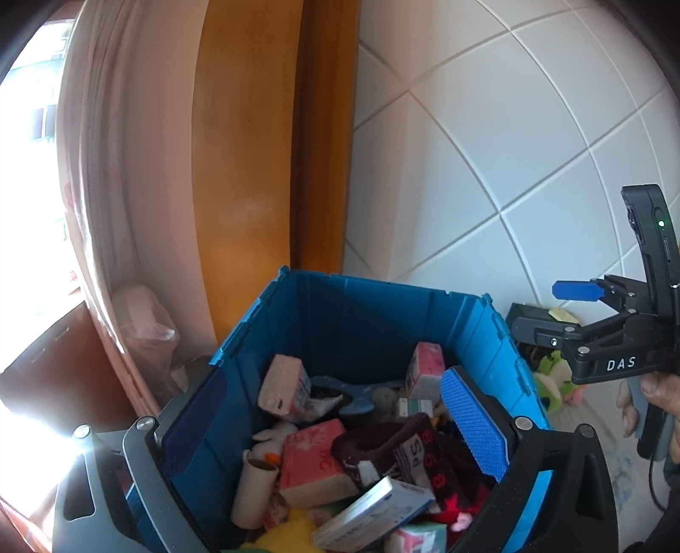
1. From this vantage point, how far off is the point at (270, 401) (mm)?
343 mm.
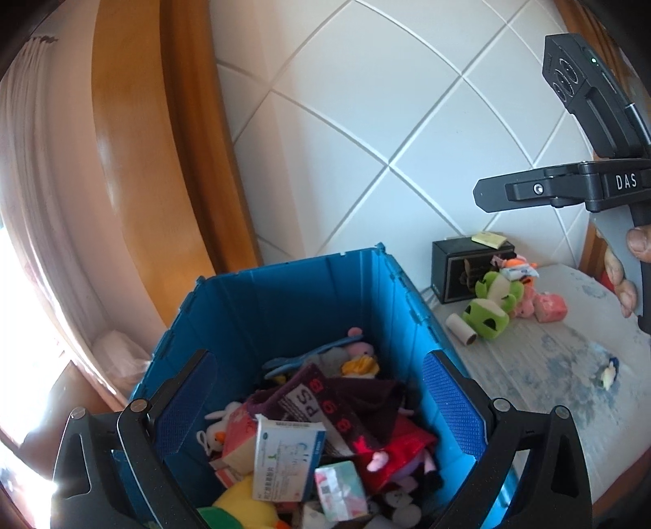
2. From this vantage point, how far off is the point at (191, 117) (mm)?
504 mm.
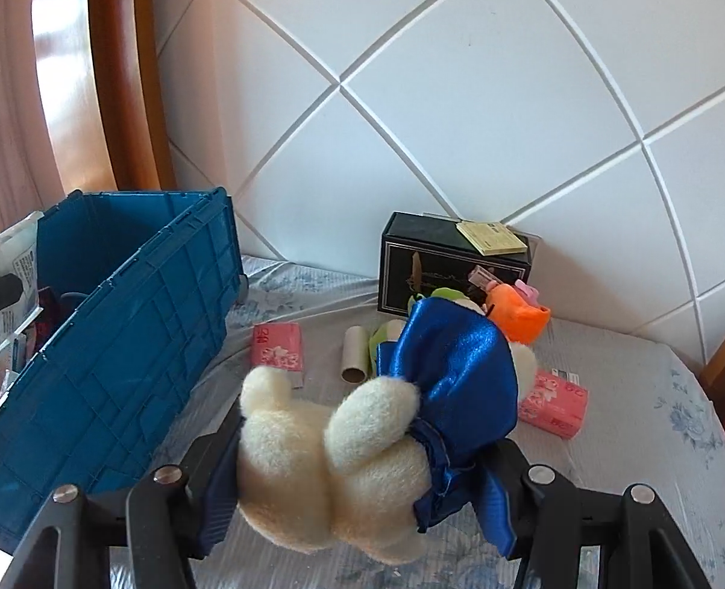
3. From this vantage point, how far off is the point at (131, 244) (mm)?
646 mm.
